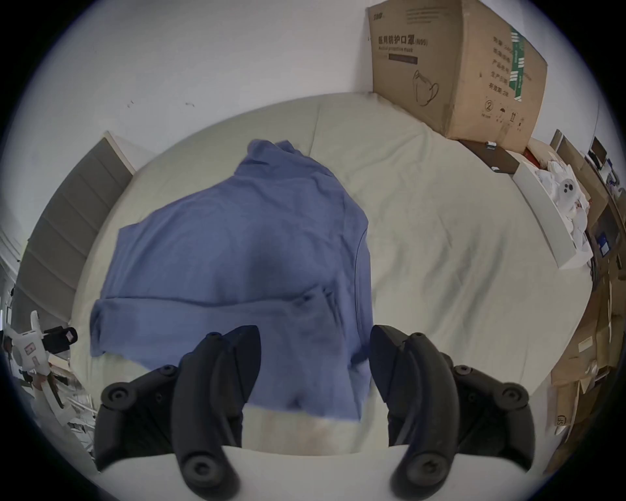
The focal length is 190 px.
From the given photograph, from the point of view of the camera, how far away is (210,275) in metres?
0.241

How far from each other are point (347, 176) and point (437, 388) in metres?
0.320

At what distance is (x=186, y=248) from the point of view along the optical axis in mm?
278

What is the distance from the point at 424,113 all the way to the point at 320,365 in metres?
0.725

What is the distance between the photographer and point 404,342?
0.247 ft

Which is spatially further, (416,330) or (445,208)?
(445,208)

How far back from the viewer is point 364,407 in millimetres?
137

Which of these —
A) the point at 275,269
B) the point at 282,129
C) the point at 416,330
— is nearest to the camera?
the point at 416,330

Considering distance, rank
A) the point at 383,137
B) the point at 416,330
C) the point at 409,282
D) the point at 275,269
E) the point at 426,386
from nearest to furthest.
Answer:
1. the point at 426,386
2. the point at 416,330
3. the point at 409,282
4. the point at 275,269
5. the point at 383,137

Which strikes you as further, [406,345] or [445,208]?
[445,208]

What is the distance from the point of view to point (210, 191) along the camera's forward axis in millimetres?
342

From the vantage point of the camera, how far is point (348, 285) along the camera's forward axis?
0.675ft

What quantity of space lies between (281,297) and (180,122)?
1.108 metres

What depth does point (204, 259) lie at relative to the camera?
0.258 m

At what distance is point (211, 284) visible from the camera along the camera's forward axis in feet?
0.764

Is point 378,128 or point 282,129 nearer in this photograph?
point 378,128

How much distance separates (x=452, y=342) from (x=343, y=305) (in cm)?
13.8

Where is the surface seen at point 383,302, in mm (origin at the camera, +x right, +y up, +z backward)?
(79, -58, -192)

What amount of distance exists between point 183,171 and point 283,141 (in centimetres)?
34.6

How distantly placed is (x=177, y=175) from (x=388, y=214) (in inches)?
23.94

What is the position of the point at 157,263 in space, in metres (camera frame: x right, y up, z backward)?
(-0.297, -0.024, -0.272)

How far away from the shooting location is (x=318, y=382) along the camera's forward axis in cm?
15.3

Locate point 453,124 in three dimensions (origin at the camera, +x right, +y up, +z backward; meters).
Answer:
(0.400, 0.362, -0.343)
